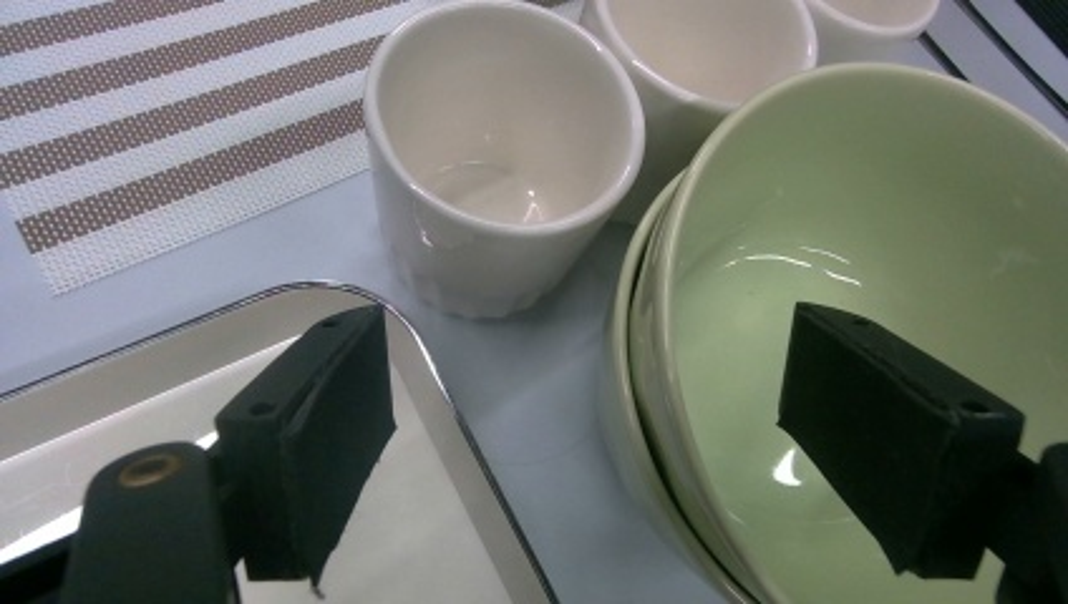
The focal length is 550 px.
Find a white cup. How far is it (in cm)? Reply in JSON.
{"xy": [502, 106], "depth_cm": 15.7}
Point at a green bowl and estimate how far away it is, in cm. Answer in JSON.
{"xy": [872, 195], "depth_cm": 14.3}
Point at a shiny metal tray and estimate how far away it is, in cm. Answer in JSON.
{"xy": [431, 547], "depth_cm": 14.4}
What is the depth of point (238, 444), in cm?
6.4
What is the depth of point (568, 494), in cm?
16.1
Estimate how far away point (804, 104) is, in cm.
11.8
